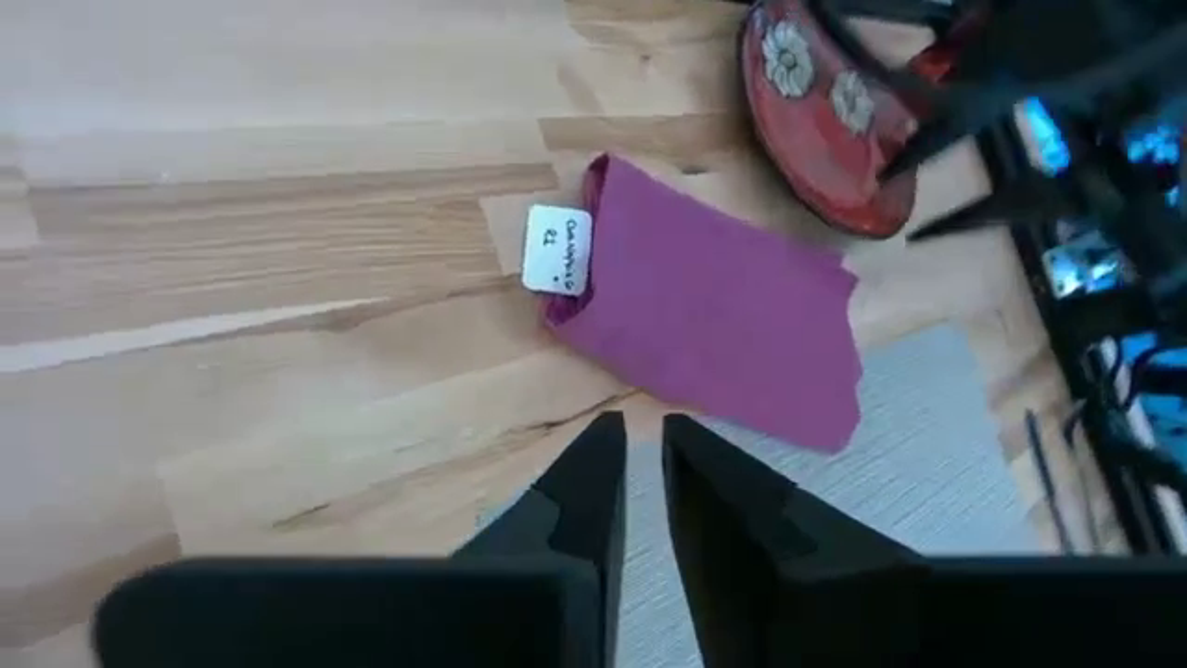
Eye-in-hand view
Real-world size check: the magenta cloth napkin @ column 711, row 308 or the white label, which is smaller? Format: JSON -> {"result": "white label"}
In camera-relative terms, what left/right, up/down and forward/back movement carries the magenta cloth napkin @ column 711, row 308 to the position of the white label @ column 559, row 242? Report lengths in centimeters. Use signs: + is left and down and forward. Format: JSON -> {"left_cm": 9.5, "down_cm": -3.5, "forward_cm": -5.1}
